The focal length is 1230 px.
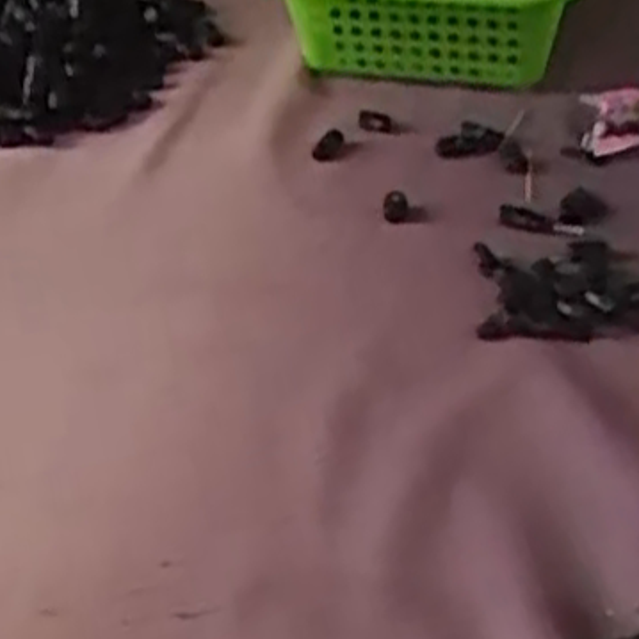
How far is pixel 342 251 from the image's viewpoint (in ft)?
2.344

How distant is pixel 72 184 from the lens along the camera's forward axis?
78.7cm

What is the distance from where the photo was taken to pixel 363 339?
25.05 inches

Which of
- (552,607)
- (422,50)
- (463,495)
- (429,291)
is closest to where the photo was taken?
(552,607)

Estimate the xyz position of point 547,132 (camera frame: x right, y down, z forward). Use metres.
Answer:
(0.147, -0.120, 0.792)

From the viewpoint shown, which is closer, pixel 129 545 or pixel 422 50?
pixel 129 545

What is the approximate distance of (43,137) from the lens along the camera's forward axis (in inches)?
32.88

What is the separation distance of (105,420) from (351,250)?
0.625 ft

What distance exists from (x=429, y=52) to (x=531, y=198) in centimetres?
17.2

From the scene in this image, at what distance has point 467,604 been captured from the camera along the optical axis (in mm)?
490

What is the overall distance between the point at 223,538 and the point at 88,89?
1.433 feet

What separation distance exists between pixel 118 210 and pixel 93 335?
12.2cm

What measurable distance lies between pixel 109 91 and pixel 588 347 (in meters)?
0.430

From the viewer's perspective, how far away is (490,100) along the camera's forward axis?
836mm

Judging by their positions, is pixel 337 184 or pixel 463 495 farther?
pixel 337 184

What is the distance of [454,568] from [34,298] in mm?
301

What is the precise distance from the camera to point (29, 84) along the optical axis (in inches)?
33.02

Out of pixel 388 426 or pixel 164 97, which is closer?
pixel 388 426

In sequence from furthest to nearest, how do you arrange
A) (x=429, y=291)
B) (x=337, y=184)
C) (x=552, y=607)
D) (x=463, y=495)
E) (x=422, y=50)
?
(x=422, y=50) > (x=337, y=184) > (x=429, y=291) > (x=463, y=495) > (x=552, y=607)

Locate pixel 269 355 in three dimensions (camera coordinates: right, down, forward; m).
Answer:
(-0.025, 0.018, 0.633)

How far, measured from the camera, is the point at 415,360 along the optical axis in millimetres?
616

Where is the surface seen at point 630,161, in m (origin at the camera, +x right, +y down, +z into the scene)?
(0.193, -0.098, 0.759)

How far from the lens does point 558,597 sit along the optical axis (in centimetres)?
48.6
